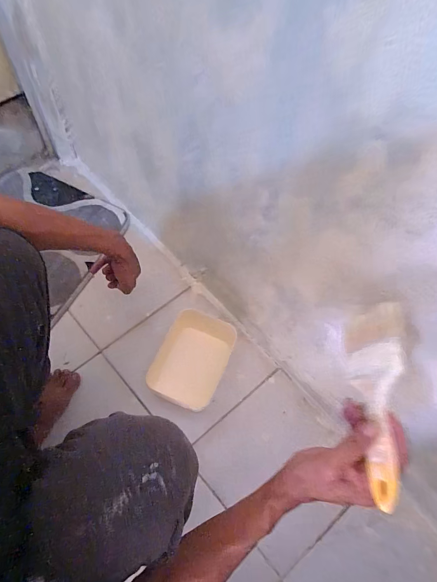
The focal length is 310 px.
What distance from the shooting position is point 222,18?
423 mm

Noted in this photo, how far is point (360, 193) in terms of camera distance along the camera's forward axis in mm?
382

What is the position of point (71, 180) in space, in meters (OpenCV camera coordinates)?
(-0.422, -0.291, 0.946)

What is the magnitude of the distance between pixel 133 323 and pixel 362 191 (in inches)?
20.57

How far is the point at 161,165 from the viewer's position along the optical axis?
2.197 feet

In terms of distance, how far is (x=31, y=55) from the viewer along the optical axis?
0.776 m

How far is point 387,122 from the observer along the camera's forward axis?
13.15 inches

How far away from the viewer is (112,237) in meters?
0.550

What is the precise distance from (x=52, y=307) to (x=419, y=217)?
2.265 ft

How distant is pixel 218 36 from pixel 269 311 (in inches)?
15.73

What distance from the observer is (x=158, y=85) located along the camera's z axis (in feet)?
1.804

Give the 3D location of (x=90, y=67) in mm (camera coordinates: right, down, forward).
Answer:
(-266, -428, 733)

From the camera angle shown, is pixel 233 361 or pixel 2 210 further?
pixel 233 361

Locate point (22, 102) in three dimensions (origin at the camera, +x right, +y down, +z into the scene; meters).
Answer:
(-0.482, -0.432, 0.840)

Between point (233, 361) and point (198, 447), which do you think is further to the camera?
point (233, 361)

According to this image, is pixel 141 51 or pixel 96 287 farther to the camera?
pixel 96 287

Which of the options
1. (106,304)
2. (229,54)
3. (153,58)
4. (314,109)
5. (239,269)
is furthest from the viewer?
(106,304)

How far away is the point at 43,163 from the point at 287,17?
2.537 feet

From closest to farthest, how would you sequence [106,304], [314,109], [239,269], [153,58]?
1. [314,109]
2. [153,58]
3. [239,269]
4. [106,304]

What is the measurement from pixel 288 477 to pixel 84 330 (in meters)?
0.563

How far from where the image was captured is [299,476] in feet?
0.981

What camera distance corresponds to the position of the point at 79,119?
2.798 feet

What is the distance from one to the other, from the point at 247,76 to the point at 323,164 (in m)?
0.137
